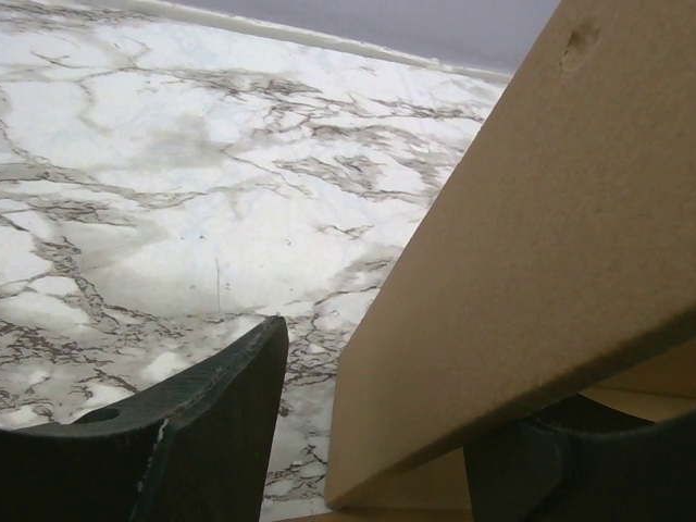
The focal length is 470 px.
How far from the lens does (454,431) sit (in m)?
0.09

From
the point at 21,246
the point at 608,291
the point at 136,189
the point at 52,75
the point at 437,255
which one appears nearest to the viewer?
the point at 608,291

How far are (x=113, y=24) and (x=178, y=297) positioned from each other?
9.94 inches

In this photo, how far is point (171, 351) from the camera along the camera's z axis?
204 mm

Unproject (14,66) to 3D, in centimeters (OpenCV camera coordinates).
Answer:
(-19.9, -11.7, 30.1)

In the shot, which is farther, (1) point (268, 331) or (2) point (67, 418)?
(2) point (67, 418)

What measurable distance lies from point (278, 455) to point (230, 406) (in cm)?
10.2

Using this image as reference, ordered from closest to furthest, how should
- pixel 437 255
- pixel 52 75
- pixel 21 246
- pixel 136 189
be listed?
pixel 437 255 → pixel 21 246 → pixel 136 189 → pixel 52 75

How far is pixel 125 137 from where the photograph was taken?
283mm

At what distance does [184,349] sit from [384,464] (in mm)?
113

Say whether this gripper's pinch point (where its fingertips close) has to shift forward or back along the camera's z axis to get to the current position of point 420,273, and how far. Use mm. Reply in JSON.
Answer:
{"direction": "back", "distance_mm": 21}

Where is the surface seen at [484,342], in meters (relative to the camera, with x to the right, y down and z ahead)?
(0.025, 0.015, 0.086)

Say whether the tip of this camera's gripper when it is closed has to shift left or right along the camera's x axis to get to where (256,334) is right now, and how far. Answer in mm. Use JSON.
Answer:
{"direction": "left", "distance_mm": 30}

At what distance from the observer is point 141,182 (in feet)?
0.86

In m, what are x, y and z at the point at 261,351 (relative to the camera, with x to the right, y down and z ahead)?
(-0.021, 0.022, 0.118)

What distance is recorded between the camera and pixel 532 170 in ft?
0.27

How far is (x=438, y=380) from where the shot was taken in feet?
0.34

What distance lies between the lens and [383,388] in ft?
0.46

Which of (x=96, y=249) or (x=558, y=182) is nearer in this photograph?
(x=558, y=182)

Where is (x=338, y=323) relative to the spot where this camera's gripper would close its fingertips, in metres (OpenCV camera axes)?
(-0.010, 0.010, 0.082)

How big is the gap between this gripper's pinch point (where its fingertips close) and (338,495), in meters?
0.06

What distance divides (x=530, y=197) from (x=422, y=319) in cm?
4.9

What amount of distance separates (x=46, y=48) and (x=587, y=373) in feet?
1.23

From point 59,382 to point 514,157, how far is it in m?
0.18

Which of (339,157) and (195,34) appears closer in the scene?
(339,157)

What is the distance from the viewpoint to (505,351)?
0.08 m

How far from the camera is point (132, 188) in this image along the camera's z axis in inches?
10.19
